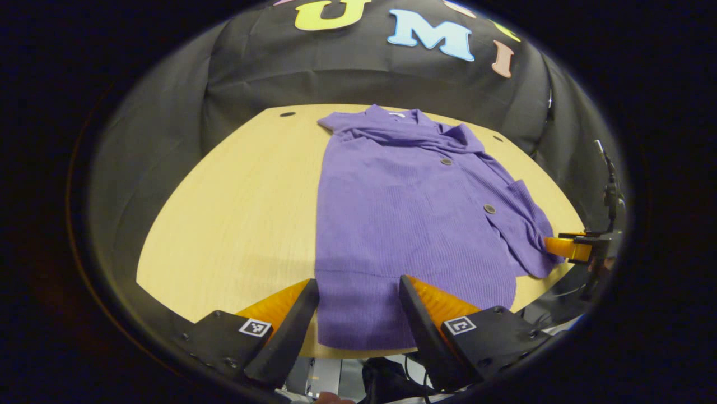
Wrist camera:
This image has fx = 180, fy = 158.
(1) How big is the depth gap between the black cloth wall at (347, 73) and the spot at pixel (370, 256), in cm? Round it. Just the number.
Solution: 37
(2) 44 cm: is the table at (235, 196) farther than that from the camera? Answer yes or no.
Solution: no
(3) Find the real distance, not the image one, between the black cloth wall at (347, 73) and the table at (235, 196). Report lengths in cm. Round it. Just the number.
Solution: 71
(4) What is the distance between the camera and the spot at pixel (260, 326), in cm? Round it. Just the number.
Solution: 6
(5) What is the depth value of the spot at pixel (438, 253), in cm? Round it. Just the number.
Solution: 19
